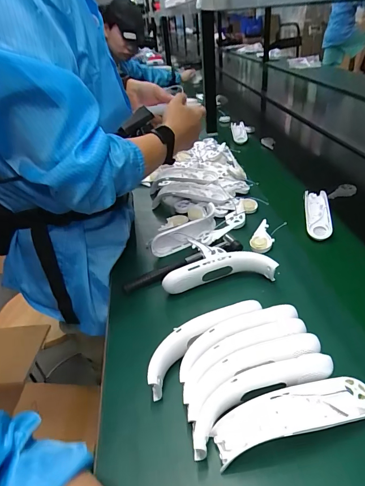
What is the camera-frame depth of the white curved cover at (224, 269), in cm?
58.0
